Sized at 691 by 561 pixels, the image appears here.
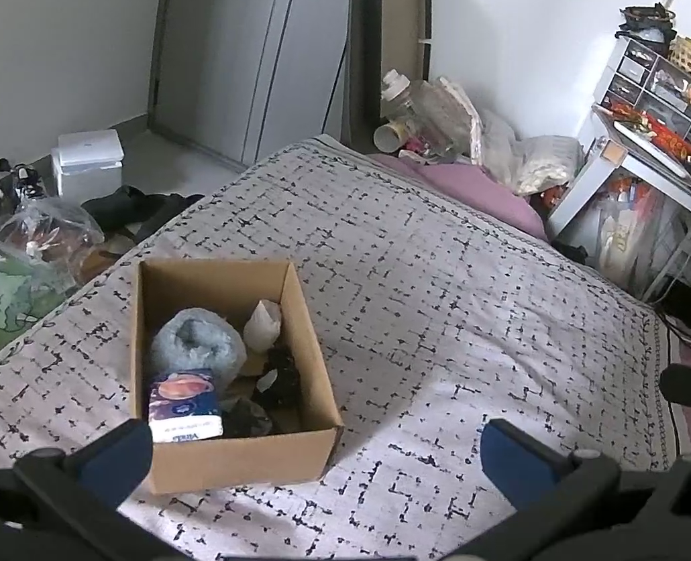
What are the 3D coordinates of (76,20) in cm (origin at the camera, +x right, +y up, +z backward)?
(-78.6, 79.1, -118.4)

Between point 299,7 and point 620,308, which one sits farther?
point 299,7

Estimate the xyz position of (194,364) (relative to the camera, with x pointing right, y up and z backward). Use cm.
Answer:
(-12.2, -6.8, -38.9)

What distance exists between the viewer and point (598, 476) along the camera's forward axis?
0.081 metres

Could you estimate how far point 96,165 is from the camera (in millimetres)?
1273

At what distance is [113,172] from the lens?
1303mm

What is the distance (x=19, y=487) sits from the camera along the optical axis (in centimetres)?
7.2

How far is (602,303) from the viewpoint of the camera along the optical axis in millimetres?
758

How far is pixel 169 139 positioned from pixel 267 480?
1.634 m

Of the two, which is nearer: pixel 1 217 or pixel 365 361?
pixel 365 361

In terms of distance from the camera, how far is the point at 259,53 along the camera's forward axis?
143.7 centimetres

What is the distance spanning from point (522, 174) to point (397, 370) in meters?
0.646

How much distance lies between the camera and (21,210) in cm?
106.6

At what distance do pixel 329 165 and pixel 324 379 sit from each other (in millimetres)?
526

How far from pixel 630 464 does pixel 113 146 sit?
1.474 meters

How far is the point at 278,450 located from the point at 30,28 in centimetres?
135.7

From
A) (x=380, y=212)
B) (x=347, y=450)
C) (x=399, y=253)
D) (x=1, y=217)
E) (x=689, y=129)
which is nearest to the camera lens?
(x=347, y=450)

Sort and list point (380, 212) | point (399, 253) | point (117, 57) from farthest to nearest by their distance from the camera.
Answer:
1. point (117, 57)
2. point (380, 212)
3. point (399, 253)

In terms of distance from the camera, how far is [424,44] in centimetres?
121.2

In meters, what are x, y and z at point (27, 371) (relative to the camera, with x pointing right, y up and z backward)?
(-0.305, -0.085, -0.405)

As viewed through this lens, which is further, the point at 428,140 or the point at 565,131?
the point at 565,131

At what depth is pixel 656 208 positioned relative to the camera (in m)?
1.025

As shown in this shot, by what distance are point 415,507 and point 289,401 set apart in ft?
0.509
